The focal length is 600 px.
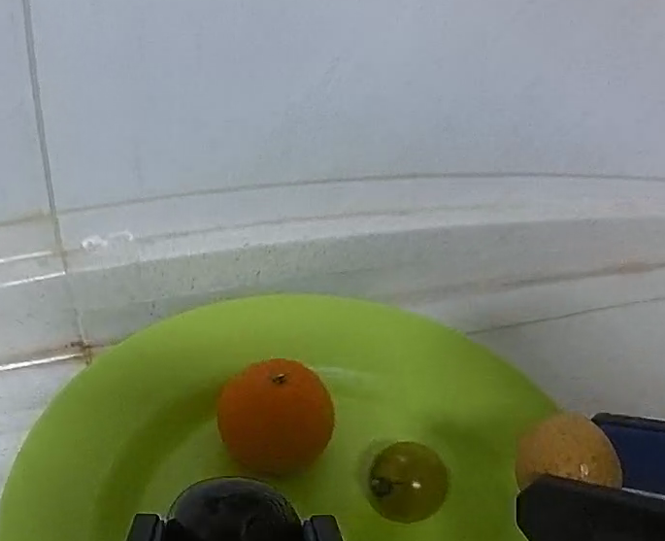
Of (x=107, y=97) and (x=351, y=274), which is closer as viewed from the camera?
(x=107, y=97)

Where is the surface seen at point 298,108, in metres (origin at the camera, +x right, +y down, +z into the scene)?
(-0.012, -0.065, 0.234)

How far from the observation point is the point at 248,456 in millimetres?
192

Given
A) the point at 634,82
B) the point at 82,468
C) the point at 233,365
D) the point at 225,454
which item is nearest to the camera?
the point at 82,468

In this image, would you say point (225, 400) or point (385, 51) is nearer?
point (225, 400)

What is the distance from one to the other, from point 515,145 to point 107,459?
0.239m

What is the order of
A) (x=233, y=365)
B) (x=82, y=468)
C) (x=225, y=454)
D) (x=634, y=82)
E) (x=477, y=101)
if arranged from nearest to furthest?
(x=82, y=468)
(x=225, y=454)
(x=233, y=365)
(x=477, y=101)
(x=634, y=82)

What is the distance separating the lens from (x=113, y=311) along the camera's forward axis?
0.238 m

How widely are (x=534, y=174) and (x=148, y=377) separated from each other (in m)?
0.223

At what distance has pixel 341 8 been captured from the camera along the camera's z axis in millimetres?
214

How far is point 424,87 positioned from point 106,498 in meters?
0.207

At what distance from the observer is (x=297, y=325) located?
0.812 ft

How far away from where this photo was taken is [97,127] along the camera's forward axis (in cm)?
20.4

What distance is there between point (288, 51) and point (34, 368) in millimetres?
169

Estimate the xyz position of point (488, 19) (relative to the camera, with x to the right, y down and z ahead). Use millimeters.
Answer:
(71, -111, 240)

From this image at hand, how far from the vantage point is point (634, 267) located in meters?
0.373

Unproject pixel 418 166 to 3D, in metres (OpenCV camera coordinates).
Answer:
(0.041, -0.049, 0.277)

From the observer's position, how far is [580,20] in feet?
0.840

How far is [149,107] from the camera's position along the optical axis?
209 millimetres

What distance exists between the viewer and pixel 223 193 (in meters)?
0.244

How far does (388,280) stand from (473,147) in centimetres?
7.8

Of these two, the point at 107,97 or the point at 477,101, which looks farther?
the point at 477,101

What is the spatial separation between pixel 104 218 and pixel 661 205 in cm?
34.3
